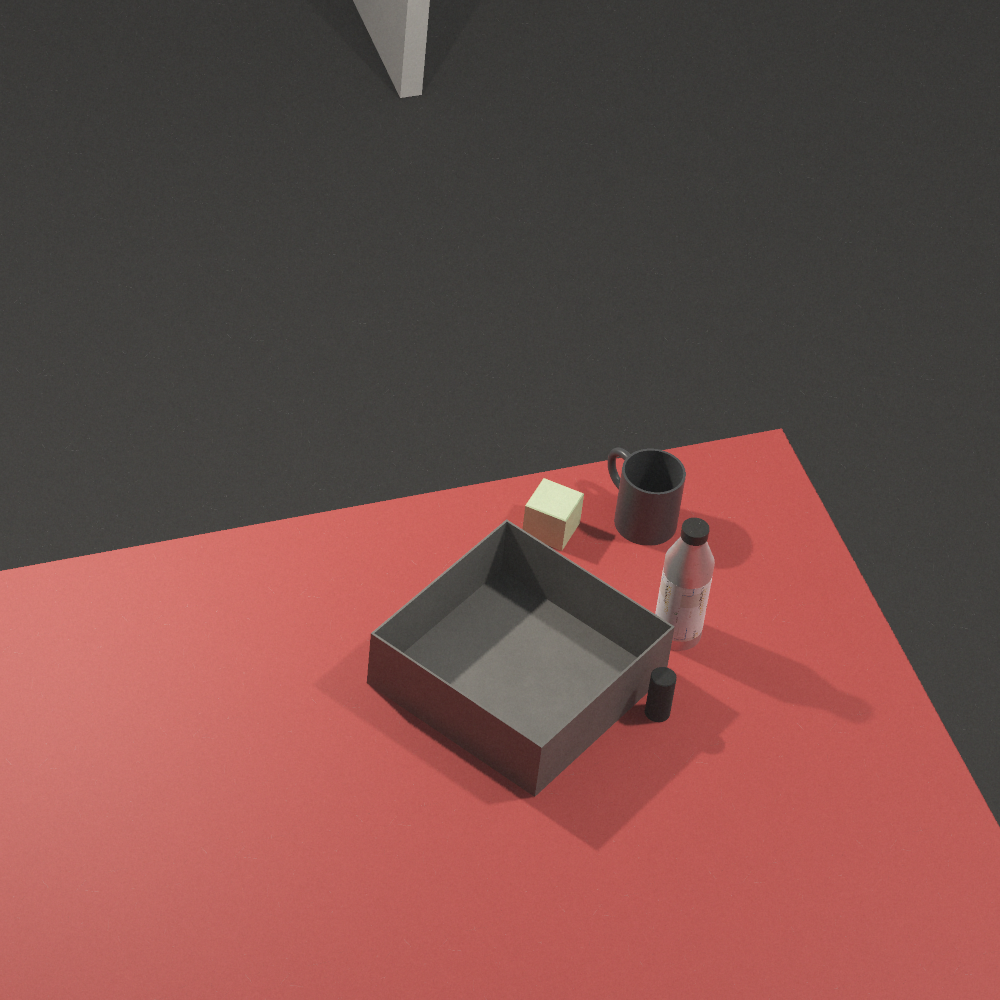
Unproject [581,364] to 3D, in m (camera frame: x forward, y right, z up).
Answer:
(5.110, 0.124, 0.206)

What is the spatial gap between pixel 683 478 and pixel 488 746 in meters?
0.425

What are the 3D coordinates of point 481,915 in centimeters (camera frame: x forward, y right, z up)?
(343.8, -1.9, -42.5)

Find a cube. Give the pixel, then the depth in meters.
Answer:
(553, 513), 3.777 meters

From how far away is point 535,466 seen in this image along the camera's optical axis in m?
4.949

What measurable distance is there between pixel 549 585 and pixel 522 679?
0.126 metres

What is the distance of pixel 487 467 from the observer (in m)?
4.939

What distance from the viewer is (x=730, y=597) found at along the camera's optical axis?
3.779m

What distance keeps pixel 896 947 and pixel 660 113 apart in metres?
2.368

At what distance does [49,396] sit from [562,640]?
1.489 m

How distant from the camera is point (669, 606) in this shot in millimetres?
3673

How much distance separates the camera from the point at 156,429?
4.937 m

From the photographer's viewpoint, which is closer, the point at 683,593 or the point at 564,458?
the point at 683,593

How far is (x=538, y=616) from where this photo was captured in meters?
3.730

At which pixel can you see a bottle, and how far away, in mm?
(686, 584), 3639 mm

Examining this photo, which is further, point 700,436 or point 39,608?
point 700,436

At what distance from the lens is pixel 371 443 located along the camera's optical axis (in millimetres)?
4954

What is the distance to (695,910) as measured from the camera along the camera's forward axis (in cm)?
346.6

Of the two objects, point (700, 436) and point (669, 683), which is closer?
point (669, 683)
